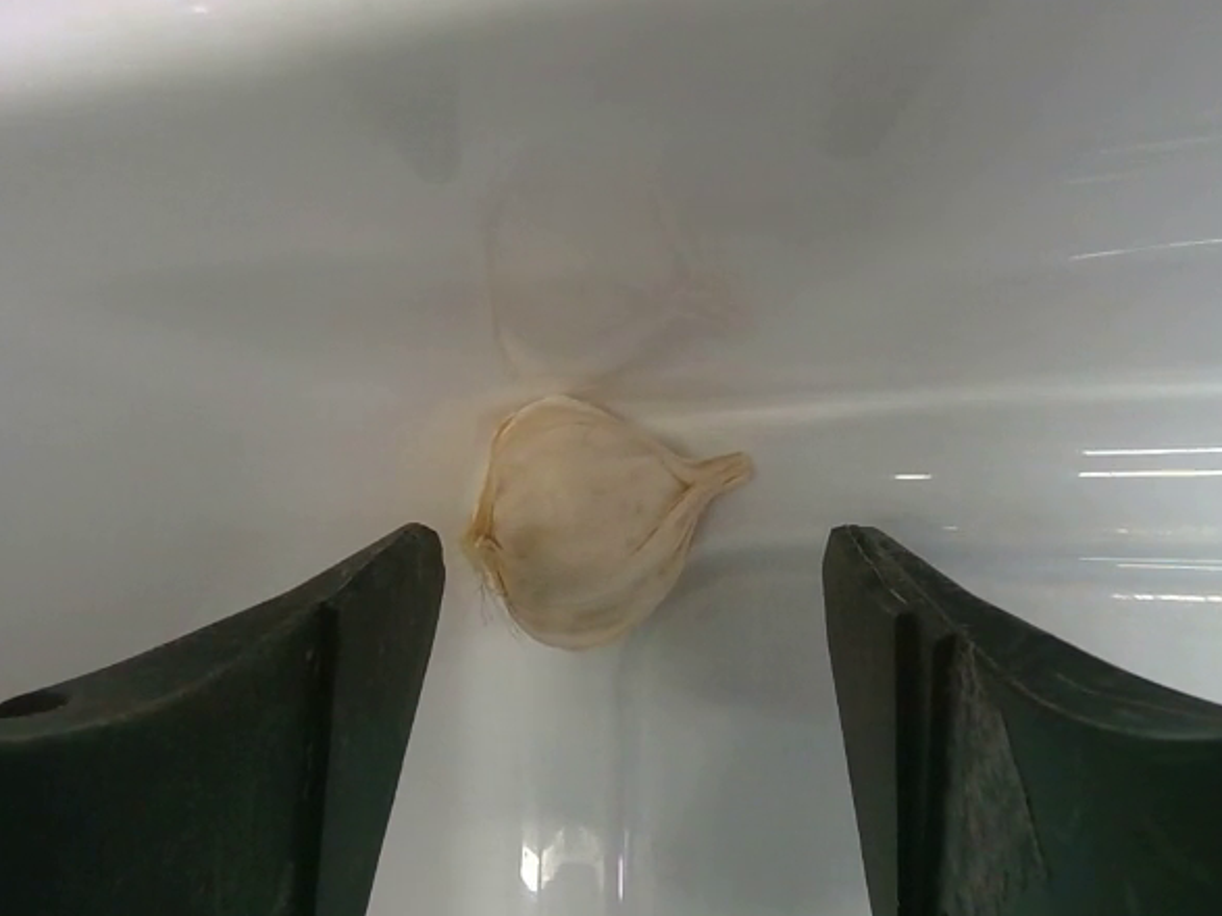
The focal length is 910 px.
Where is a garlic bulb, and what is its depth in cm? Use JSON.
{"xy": [596, 498], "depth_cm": 18.6}
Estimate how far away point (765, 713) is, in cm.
18.6
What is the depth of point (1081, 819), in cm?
5.9
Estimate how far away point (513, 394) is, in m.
0.213
